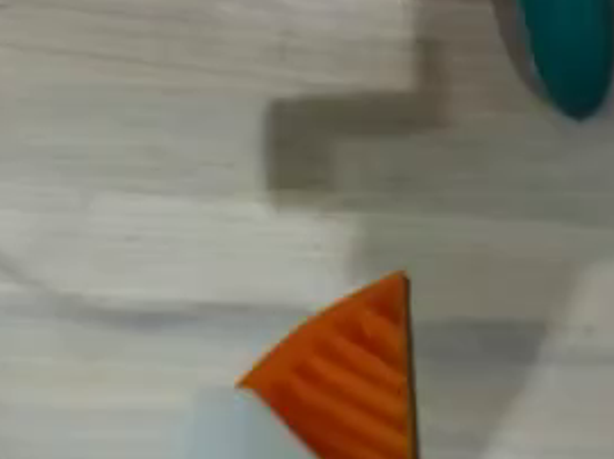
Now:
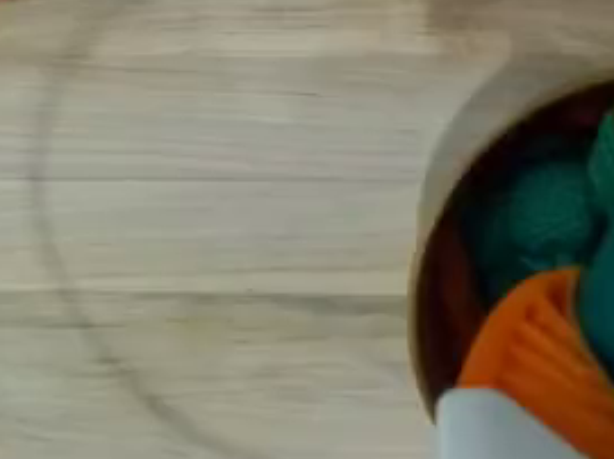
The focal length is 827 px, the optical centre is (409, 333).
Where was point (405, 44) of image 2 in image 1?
out of view
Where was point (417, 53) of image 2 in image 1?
out of view
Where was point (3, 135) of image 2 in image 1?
out of view
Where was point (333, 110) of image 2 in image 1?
out of view
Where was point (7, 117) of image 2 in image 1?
out of view
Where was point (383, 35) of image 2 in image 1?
out of view
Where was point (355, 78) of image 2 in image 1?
out of view
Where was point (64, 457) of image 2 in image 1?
out of view
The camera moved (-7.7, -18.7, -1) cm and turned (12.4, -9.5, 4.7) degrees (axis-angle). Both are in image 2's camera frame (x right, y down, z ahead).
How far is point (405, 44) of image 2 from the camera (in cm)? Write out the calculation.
In image 1: out of view, so can't triangulate
Depth by eye ≈ 32.7 cm
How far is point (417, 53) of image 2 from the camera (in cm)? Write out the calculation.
In image 1: out of view, so can't triangulate
Depth by eye ≈ 32.7 cm
